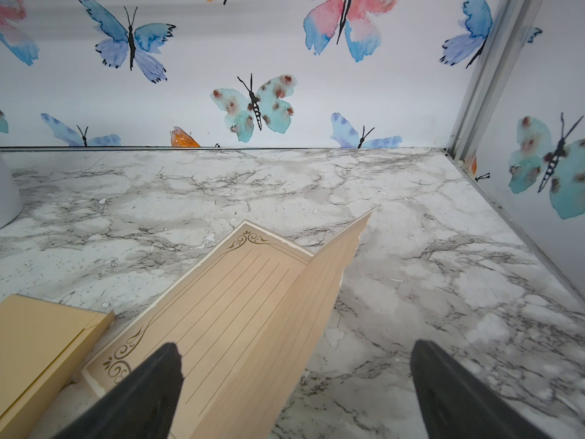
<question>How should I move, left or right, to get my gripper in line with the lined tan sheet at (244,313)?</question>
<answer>left</answer>
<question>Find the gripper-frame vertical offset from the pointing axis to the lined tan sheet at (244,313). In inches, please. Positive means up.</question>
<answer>-2.9</answer>
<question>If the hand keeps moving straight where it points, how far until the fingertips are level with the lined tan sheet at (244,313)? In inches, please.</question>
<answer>3.6</answer>
